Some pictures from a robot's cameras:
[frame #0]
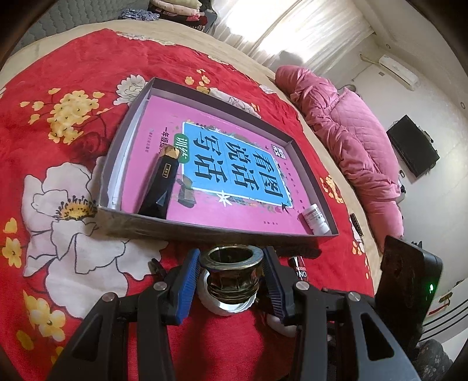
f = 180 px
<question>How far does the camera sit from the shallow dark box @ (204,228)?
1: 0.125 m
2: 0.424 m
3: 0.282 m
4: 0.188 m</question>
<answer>1</answer>
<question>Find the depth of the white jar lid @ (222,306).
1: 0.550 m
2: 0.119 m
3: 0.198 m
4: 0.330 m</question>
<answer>2</answer>
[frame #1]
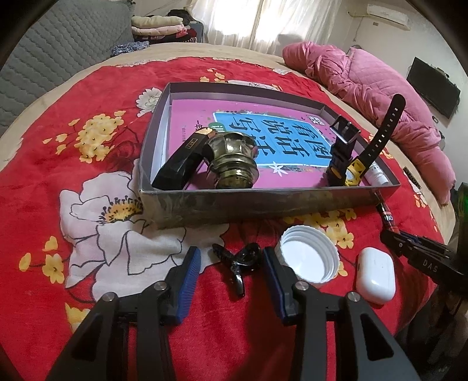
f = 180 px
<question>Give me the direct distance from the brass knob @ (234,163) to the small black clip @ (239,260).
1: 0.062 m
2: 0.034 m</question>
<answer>1</answer>
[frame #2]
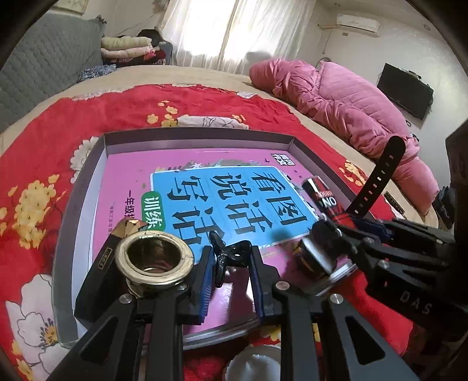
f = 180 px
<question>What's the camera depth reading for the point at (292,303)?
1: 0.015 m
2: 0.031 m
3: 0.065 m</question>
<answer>3</answer>
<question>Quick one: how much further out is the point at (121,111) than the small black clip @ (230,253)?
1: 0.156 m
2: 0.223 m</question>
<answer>1</answer>
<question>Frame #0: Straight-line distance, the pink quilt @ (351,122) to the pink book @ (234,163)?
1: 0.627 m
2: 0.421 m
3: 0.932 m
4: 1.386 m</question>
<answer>3</answer>
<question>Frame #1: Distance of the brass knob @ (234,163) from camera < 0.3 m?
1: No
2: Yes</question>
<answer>2</answer>
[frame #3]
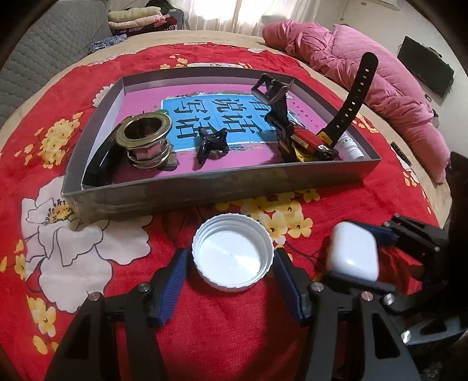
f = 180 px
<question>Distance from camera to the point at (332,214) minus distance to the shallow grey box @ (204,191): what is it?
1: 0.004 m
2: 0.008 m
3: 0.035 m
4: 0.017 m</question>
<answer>3</answer>
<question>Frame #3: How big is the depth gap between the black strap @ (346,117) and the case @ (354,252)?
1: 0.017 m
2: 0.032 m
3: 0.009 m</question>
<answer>2</answer>
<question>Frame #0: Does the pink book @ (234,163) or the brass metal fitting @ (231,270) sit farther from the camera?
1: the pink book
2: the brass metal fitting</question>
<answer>1</answer>
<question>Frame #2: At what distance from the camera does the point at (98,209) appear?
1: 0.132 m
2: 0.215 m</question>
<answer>1</answer>
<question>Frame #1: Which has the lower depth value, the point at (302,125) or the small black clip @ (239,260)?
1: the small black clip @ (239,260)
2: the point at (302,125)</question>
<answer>1</answer>
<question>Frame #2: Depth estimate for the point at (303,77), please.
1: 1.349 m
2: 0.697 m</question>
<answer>2</answer>
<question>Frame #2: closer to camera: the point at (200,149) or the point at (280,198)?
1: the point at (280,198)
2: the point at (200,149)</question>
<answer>1</answer>
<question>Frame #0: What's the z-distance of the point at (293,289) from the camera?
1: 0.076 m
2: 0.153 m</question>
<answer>1</answer>
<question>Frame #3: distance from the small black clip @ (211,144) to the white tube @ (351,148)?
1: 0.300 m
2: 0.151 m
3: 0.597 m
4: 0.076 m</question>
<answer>2</answer>
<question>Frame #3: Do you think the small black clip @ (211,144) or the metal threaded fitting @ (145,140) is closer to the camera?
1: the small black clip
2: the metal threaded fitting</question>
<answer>2</answer>
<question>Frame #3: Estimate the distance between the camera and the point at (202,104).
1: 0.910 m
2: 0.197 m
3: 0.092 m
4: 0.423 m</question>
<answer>2</answer>
